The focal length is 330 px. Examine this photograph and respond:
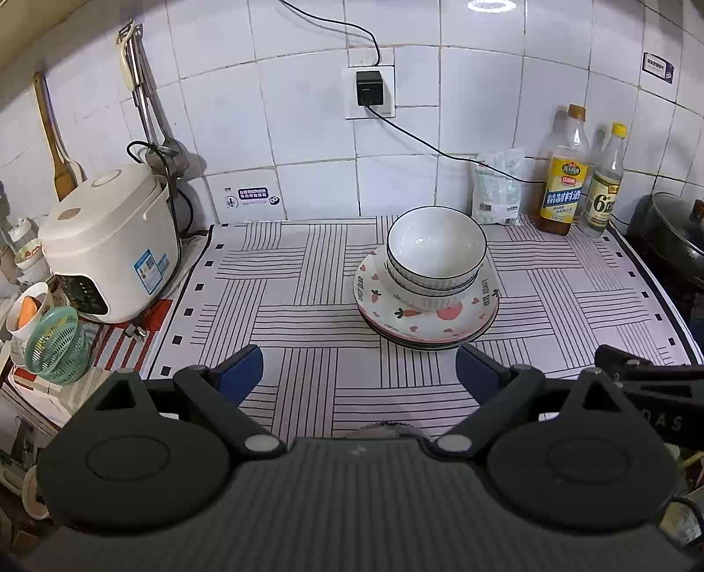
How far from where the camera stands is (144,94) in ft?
1.412

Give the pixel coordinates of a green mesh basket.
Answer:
(57, 347)

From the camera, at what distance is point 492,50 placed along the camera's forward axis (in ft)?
1.376

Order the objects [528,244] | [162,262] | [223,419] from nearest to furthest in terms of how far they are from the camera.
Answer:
[223,419] < [162,262] < [528,244]

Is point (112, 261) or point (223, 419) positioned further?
point (112, 261)

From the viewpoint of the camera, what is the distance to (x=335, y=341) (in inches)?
17.09

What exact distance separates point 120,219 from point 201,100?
254 millimetres

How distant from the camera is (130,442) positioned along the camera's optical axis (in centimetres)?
5.1

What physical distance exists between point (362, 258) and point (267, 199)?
23.2 cm

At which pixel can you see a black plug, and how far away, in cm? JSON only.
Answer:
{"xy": [368, 88], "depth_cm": 41.5}

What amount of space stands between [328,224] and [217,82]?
34.1 cm

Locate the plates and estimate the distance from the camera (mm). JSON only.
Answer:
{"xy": [422, 318], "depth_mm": 422}

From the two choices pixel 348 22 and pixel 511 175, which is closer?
pixel 348 22

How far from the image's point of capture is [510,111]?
492 mm

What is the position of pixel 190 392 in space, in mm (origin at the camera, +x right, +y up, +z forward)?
(-46, -33, 79)

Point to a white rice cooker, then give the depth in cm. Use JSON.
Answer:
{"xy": [110, 246], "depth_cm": 38.2}

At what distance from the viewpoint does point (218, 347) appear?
0.434m

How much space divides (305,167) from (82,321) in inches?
21.30

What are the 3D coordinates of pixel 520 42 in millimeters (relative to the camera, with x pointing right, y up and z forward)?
(277, 387, 402)

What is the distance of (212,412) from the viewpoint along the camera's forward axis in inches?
2.78

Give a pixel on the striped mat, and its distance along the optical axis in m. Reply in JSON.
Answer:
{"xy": [307, 308], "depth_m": 0.481}

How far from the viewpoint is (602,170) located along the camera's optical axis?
481 millimetres
